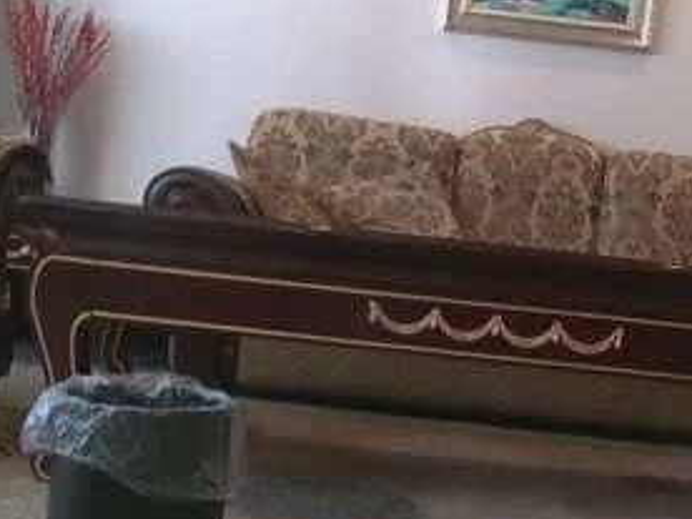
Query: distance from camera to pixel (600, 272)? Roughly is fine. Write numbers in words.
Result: One hundred sixty-eight centimetres
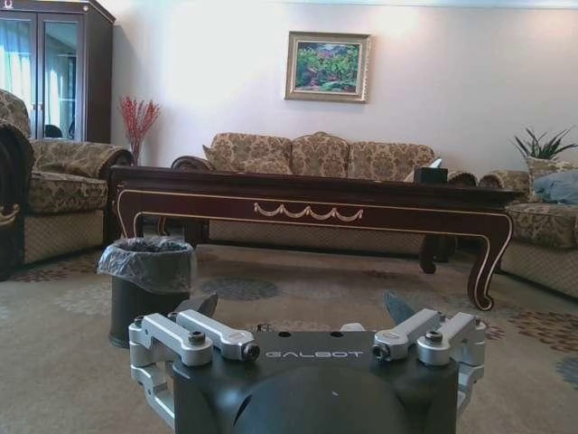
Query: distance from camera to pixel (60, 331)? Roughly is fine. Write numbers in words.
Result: One hundred four centimetres
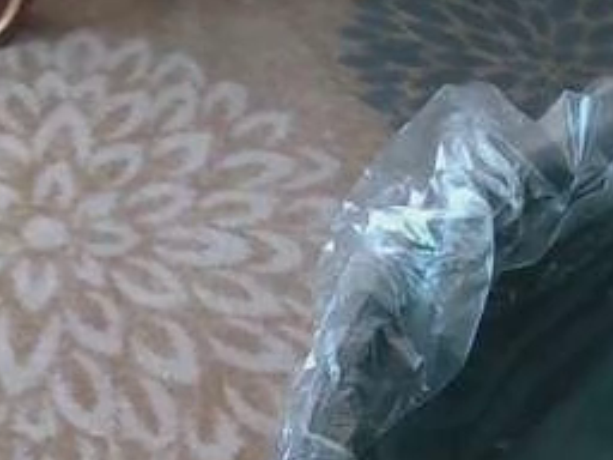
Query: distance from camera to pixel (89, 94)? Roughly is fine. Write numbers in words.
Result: Seventy-six centimetres
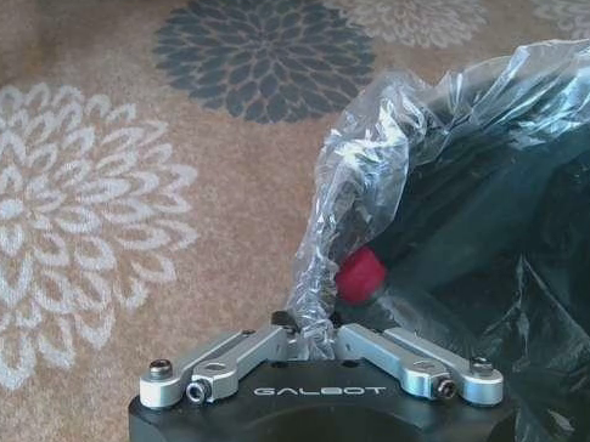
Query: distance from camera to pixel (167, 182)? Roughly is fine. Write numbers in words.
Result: Sixty-four centimetres
